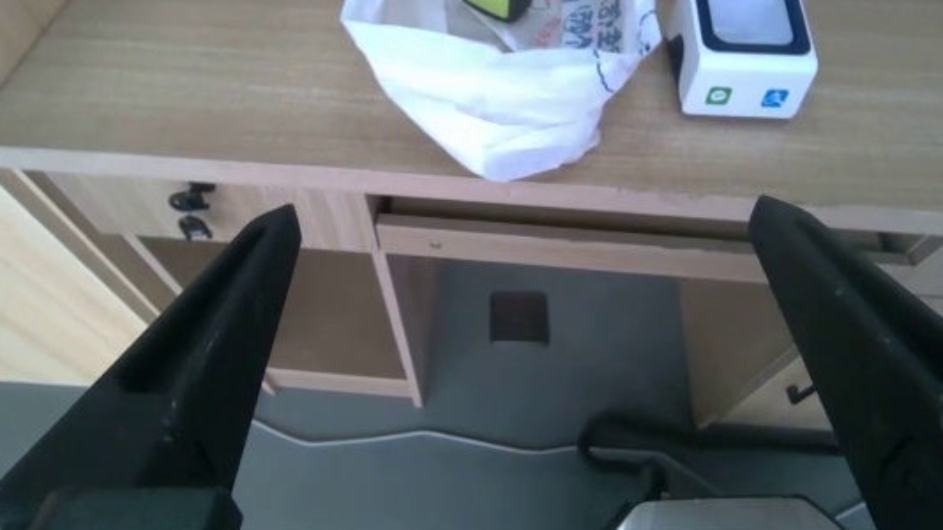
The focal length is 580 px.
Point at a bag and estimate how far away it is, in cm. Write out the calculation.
Location: (505, 87)
Opposite edges: (359, 49), (652, 49)
Size in the image = 652 - 359 = 293 px
Physical size: about 21.9 cm
Distance from the camera = focal length * physical size / size in the image = 580 * 21.9 / 293 = 43.4 cm
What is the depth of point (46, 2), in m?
0.547
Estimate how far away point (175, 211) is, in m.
0.550
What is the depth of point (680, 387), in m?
1.104
